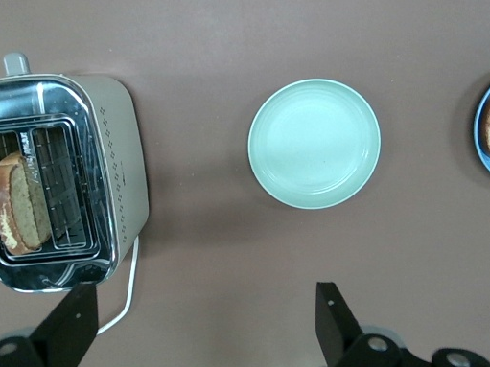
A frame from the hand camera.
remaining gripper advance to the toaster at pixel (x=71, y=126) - 23.7 centimetres
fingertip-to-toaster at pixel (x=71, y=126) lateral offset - left 16.0 centimetres
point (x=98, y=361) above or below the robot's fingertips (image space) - below
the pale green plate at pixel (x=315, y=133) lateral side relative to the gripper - right
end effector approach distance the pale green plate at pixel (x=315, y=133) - 41.4 centimetres
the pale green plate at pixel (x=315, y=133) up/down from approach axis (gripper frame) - up 5.1 centimetres
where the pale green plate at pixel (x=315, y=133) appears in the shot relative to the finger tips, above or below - above
